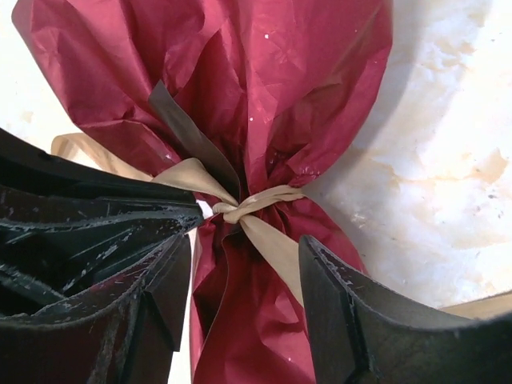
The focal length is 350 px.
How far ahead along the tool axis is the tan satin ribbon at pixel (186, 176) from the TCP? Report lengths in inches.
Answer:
2.0 inches
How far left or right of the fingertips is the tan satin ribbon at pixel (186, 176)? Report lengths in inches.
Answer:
1.3 inches to the left
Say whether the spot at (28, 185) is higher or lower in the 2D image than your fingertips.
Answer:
higher
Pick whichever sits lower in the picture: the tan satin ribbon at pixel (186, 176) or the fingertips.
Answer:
the fingertips
